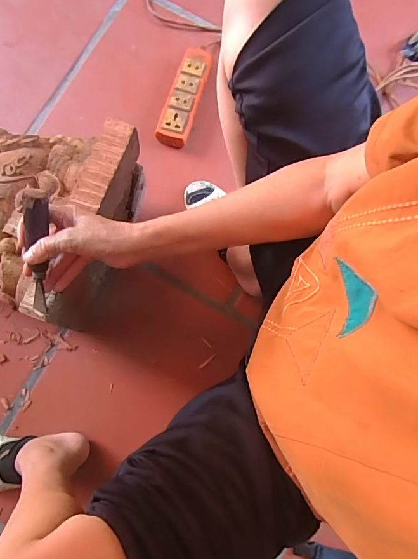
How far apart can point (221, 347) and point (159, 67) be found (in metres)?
0.60

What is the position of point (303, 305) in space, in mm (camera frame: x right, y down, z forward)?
(91, 27, 362)

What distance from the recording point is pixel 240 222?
0.40 meters

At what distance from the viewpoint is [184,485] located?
0.30m

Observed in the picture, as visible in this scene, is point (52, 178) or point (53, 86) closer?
point (52, 178)

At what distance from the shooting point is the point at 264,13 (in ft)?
1.16

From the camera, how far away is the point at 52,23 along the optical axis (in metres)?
0.76

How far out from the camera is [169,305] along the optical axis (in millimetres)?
677

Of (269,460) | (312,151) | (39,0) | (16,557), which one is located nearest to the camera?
(16,557)

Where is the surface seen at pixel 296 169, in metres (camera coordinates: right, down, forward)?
(0.090, -0.113, 0.395)

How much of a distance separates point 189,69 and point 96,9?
0.916 feet

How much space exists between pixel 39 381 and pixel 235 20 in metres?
0.60

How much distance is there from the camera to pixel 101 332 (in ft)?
2.09

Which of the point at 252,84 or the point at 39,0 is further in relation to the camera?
the point at 39,0

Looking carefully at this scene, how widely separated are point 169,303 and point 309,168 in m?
0.38

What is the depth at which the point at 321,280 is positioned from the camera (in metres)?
0.35

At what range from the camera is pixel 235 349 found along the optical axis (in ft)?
2.19

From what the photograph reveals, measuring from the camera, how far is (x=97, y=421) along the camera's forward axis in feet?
2.02

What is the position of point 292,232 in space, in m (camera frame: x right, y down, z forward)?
(0.088, -0.049, 0.402)

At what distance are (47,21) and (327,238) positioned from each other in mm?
789

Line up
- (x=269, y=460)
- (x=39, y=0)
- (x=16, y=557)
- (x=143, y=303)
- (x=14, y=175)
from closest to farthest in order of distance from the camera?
(x=16, y=557)
(x=269, y=460)
(x=14, y=175)
(x=143, y=303)
(x=39, y=0)

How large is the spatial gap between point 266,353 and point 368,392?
0.424 ft
